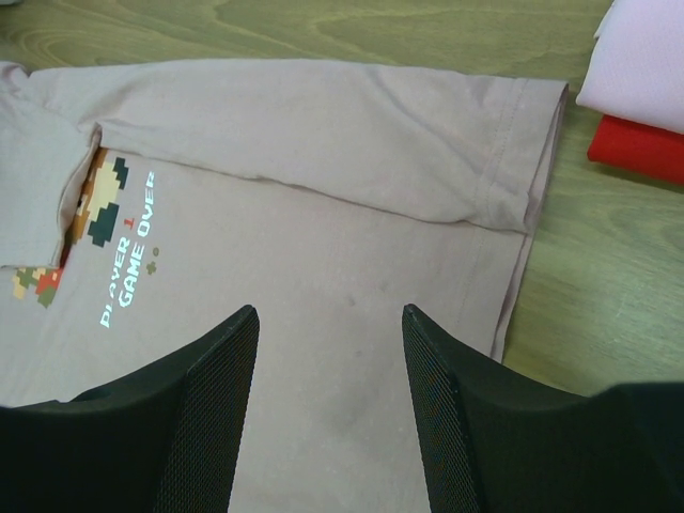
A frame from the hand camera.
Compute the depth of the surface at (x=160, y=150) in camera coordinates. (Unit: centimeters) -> It's 35.0 centimeters away.
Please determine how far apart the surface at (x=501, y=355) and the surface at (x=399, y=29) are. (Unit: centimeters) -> Around 20.6 centimeters, point to point.
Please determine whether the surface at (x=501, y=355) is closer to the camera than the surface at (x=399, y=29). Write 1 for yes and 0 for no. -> 1
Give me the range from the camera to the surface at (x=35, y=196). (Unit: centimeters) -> Maybe 43.1 centimeters.
